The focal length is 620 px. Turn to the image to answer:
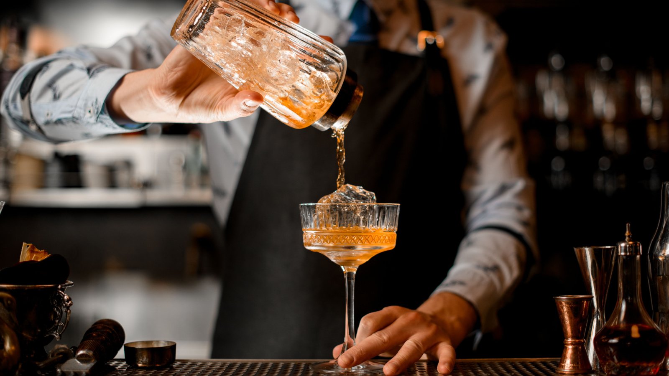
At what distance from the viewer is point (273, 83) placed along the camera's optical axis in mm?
895

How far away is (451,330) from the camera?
1.15 metres

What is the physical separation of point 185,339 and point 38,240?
94 centimetres

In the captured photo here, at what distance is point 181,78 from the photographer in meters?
1.03

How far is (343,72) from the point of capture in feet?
2.98

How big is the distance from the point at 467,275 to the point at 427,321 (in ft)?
1.09

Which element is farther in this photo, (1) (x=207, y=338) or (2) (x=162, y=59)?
(1) (x=207, y=338)

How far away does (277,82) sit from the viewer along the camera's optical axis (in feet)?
2.93

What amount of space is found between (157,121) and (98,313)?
237 centimetres

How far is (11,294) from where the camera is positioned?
78 cm

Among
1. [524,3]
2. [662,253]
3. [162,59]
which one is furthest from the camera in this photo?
[524,3]

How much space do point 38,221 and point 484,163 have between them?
2.57 m

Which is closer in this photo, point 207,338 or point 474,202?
point 474,202

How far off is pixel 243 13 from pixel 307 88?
138 mm

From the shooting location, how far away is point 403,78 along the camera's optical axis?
1.58 meters

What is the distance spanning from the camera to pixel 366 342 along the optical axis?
91 cm

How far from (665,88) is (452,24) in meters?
1.91

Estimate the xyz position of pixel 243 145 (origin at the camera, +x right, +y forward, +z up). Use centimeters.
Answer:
(-24, 163, 11)

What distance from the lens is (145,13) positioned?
326 cm

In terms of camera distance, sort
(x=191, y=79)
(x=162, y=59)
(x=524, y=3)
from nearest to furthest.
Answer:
(x=191, y=79) < (x=162, y=59) < (x=524, y=3)

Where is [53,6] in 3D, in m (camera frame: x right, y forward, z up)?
(-1.48, 3.24, 0.95)

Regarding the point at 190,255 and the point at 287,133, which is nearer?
the point at 287,133

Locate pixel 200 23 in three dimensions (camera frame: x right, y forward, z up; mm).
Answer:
(-188, 869, 233)
